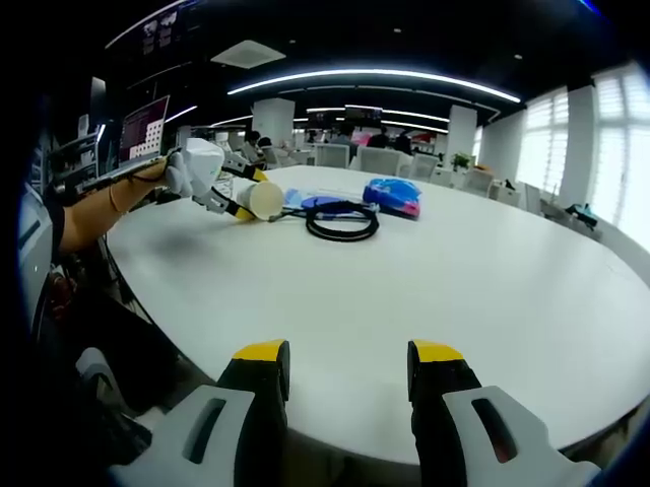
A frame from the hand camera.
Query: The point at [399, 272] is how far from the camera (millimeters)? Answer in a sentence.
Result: The range from the camera to the point at [399, 272] is 266 mm.
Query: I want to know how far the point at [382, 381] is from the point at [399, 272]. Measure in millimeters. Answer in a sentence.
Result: The Euclidean distance from the point at [382, 381] to the point at [399, 272] measures 156 mm.
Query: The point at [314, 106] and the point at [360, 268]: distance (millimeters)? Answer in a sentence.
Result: Going straight from the point at [314, 106] to the point at [360, 268] covers 5867 mm.
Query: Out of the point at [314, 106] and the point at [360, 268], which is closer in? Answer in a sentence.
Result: In the comparison between the point at [314, 106] and the point at [360, 268], the closer to the camera is the point at [360, 268].
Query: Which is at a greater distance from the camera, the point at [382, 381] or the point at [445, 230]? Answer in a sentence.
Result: Between the point at [445, 230] and the point at [382, 381], the one that lies farther from the camera is the point at [445, 230].
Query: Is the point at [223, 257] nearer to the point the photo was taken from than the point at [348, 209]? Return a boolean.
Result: True
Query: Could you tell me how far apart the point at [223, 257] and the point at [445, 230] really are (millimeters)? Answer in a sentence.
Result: The Euclidean distance from the point at [223, 257] to the point at [445, 230] measures 418 mm.
